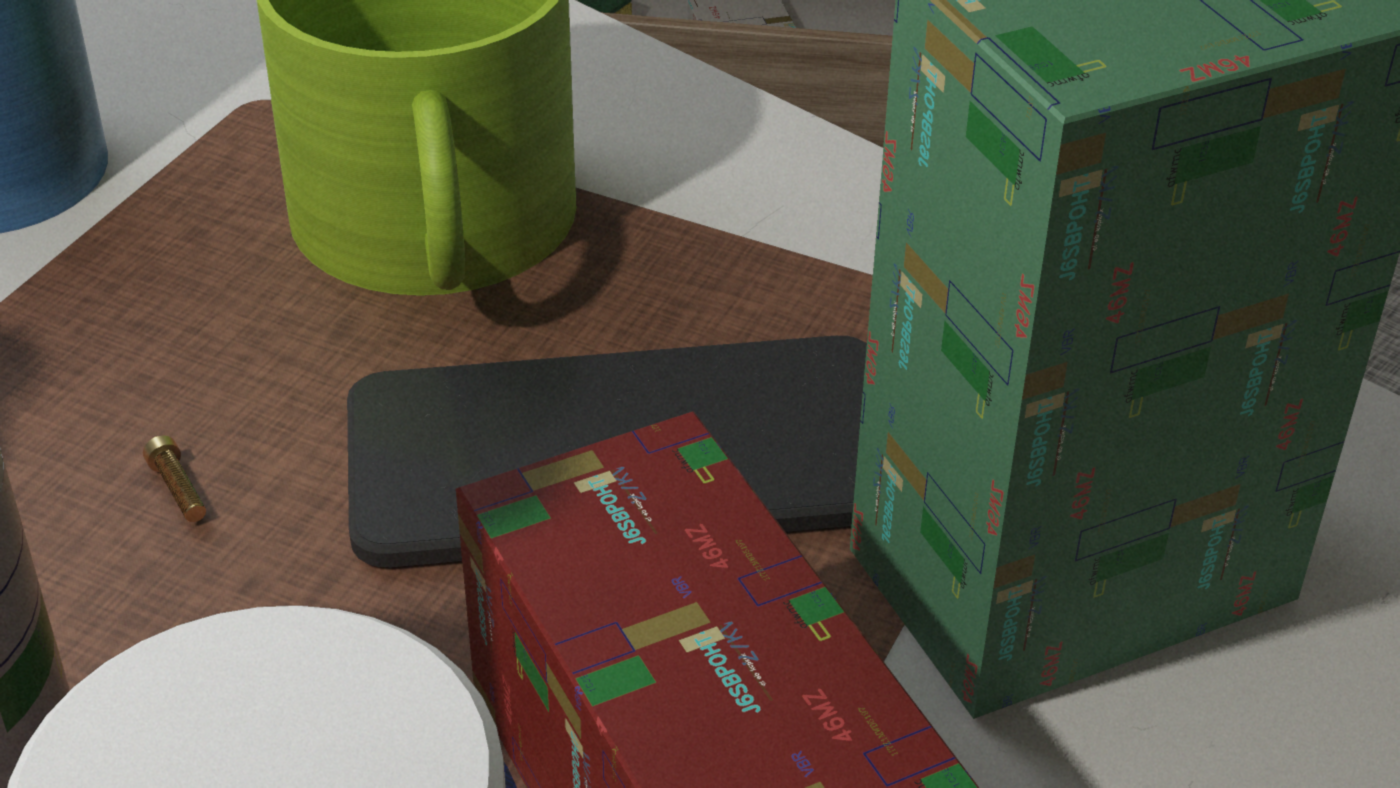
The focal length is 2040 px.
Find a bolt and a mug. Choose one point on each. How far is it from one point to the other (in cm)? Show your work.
Bolt: at (174, 475), depth ≈ 54.3 cm
Mug: at (430, 110), depth ≈ 55.7 cm
Gap in the image plane ≈ 11.9 cm
Depth gap = 55.7 - 54.3 = 1.4 cm
Total distance = sqrt(gap in the image plane^2 + depth gap^2) = sqrt(11.9^2 + 1.4^2) = 12.0 cm
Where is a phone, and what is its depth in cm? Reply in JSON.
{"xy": [589, 399], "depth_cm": 56.6}
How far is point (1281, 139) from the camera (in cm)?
40.9
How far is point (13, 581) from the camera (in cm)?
39.0
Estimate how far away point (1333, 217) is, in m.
0.432
